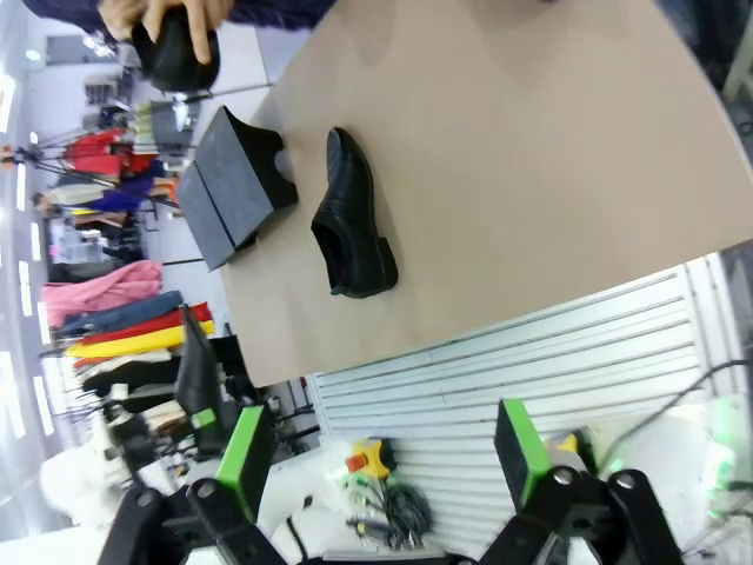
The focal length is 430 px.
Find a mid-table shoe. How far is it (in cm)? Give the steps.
Pixel: (351, 217)
Endpoints: (312, 223), (373, 206)
Apparent size = √((373 − 312)² + (223 − 206)²) = 63 px
Real size ≈ 9.4 cm
Distance = focal length × real size ÷ apparent size = 430 × 9.4 ÷ 63 = 64.2 cm
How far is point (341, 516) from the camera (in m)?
1.180
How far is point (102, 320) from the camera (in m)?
1.832
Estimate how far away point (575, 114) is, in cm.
38.5
